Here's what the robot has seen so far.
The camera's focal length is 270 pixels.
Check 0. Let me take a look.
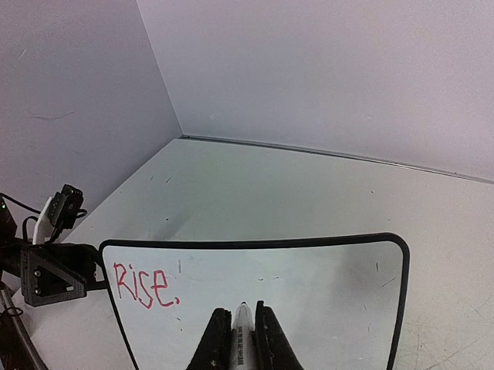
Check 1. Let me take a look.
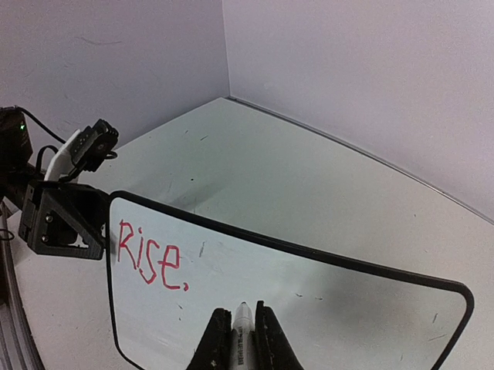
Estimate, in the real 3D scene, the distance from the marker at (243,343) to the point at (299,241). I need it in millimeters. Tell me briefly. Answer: Straight line: 334 mm.
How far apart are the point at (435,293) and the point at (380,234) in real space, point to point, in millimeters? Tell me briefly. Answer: Somewhere around 279 mm.
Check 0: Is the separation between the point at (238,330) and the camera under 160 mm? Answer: Yes
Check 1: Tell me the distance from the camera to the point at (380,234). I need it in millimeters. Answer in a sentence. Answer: The camera is 385 mm from the point at (380,234).
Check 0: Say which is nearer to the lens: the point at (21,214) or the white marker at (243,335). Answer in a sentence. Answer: The white marker at (243,335) is the nearer one.
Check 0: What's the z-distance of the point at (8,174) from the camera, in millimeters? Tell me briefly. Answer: Looks like 451 mm.
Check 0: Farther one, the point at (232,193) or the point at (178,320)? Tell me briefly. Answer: The point at (232,193), I'd say.
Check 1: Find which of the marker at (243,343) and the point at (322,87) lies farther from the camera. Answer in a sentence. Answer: The point at (322,87) is the farther one.
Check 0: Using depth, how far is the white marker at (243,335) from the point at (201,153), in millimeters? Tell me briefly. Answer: Around 690 mm, point to point.
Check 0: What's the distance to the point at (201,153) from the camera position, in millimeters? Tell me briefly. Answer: Maybe 744 mm.
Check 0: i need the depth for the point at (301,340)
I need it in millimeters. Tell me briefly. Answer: 209 mm or so.
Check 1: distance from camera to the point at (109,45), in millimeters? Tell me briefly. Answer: 501 mm.
